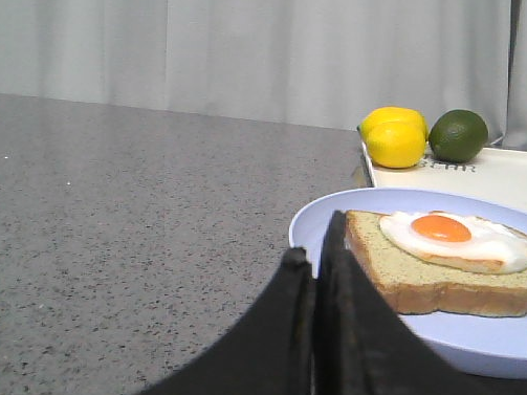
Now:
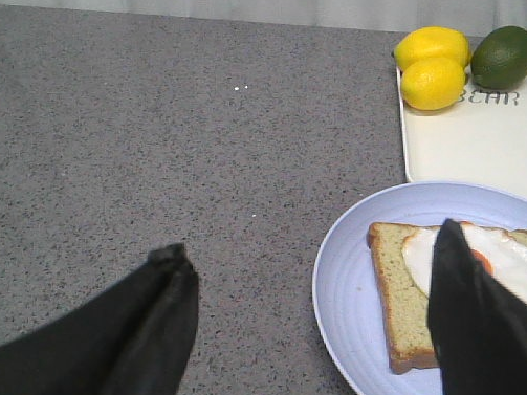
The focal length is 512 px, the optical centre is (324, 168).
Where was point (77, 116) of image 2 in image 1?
[45, 153]
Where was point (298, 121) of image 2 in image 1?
[269, 169]
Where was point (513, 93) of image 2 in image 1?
[470, 166]
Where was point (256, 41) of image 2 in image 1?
[229, 126]
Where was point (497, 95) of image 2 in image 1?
[455, 166]
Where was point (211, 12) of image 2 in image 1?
[188, 106]
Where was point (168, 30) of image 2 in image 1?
[145, 116]
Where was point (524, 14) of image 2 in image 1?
hidden
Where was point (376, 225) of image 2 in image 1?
[351, 212]
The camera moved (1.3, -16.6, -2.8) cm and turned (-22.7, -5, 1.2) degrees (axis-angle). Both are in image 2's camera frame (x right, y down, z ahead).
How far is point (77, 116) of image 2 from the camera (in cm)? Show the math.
Same point in image 1: (45, 153)
Lens distortion: small
With the camera's turn undone = (45, 153) rotated by (22.7, 5, -1.2) degrees = (76, -52)
Shift in y = -52 - 116 = -168 px
Pixels from centre = -52 - 168 = -220 px
Depth = (focal length * move down - pixels from centre * move ahead) / shift = (512 * (-16.6) - (-220) * (-2.8)) / (-168) = (-8499.2 - 616) / (-168) = -9115.2 / (-168) = 54.3 cm
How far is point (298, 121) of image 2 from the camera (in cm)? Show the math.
Same point in image 1: (269, 169)
Lens distortion: small
With the camera's turn undone = (269, 169) rotated by (22.7, 5, -1.2) degrees = (310, -44)
Shift in y = -44 - 121 = -165 px
Pixels from centre = -44 - 168 = -212 px
Depth = (focal length * move down - pixels from centre * move ahead) / shift = (512 * (-16.6) - (-212) * (-2.8)) / (-165) = (-8499.2 - 593.6) / (-165) = -9092.8 / (-165) = 55.1 cm
